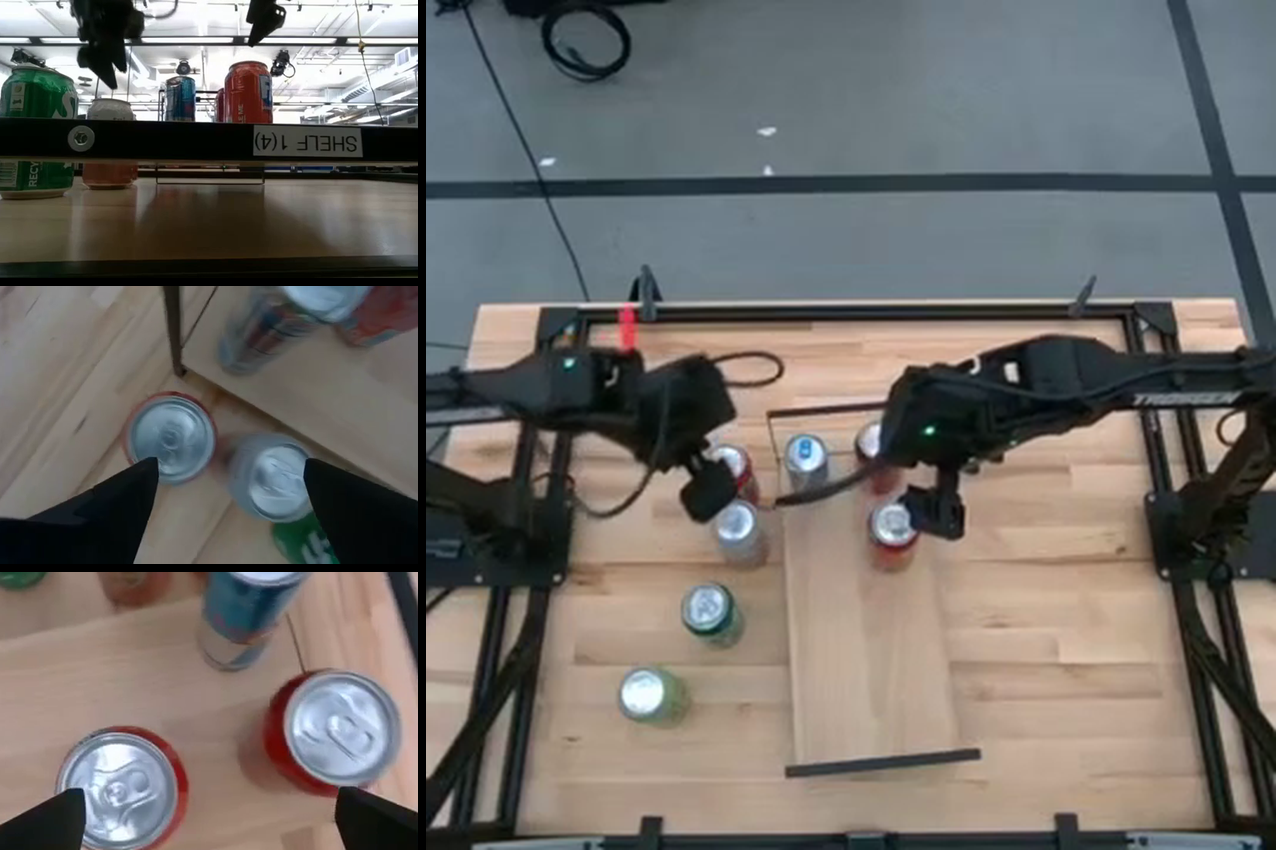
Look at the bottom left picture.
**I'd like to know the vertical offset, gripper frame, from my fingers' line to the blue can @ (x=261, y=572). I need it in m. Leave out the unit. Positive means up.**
+0.061

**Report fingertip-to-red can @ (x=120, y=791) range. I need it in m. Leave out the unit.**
0.082

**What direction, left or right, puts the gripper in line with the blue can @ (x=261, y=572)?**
right

